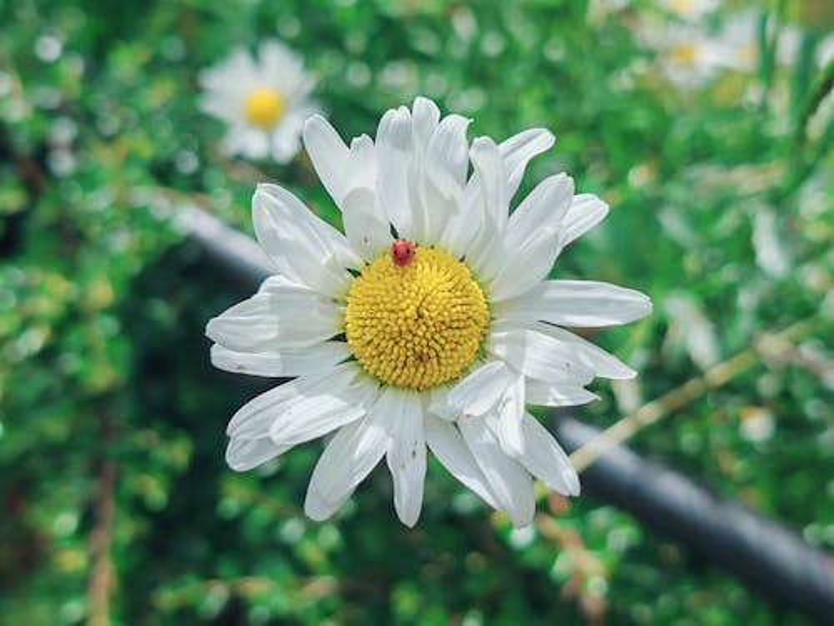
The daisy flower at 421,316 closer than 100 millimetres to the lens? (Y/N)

N.

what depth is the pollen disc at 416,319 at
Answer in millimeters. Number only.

181

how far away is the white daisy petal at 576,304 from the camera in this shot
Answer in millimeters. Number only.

174

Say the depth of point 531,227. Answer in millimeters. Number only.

172

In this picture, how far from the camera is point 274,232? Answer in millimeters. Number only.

174

